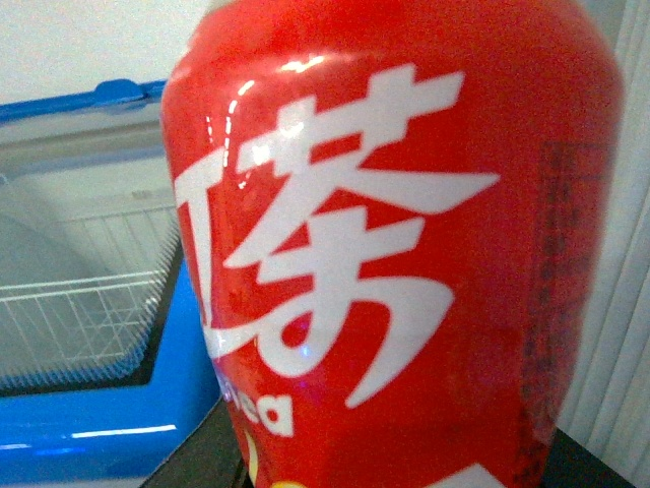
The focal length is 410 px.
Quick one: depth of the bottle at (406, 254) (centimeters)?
roughly 5.6 cm
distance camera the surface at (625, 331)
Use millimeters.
roughly 511 mm
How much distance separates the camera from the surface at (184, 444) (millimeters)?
roughly 67 mm
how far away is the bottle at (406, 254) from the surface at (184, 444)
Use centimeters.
roughly 4.8 cm
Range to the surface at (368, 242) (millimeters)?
roughly 56 mm
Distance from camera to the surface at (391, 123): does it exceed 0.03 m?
yes
